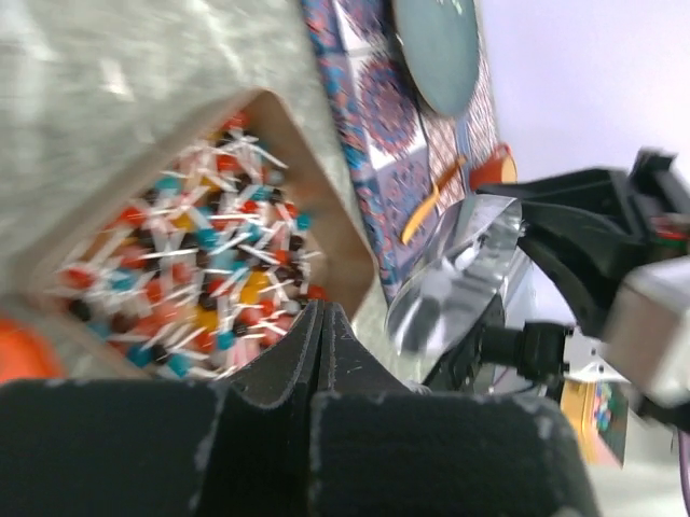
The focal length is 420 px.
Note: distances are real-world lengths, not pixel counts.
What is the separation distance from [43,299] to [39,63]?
4.95 inches

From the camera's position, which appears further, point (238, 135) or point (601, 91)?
point (601, 91)

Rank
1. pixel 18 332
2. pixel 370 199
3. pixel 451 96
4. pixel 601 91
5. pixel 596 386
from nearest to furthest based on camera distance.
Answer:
pixel 18 332 < pixel 370 199 < pixel 451 96 < pixel 601 91 < pixel 596 386

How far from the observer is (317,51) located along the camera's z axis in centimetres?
36.9

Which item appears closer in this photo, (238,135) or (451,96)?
(238,135)

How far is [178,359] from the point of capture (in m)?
0.281

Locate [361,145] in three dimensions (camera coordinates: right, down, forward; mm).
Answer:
(17, -111, 406)

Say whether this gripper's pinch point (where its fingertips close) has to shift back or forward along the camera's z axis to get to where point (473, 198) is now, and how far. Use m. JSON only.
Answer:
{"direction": "forward", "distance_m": 0.090}

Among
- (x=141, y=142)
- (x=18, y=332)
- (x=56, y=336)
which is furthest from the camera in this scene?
(x=141, y=142)

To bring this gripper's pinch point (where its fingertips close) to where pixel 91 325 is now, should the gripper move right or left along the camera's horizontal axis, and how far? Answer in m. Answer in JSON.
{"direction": "left", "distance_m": 0.138}

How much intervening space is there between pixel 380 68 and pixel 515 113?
39.6 centimetres

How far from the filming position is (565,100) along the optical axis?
2.238 feet

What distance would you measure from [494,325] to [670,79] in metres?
0.432

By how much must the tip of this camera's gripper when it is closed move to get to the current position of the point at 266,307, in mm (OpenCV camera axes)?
(-55, 19, 184)

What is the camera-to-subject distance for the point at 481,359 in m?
0.653

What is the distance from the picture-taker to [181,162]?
27.5 centimetres

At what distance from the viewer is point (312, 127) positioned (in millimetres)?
376

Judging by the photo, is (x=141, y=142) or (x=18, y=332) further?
(x=141, y=142)

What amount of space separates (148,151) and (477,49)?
48.7 cm

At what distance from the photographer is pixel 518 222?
9.32 inches

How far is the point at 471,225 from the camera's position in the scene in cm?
23.4

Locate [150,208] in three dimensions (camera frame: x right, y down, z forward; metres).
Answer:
(-0.120, -0.033, 0.260)

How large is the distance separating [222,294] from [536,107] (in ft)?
2.132

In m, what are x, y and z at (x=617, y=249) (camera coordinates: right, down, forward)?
(0.121, -0.005, 0.185)

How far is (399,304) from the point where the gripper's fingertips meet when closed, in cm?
7.2

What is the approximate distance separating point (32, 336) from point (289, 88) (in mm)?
264

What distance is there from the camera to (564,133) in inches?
27.85
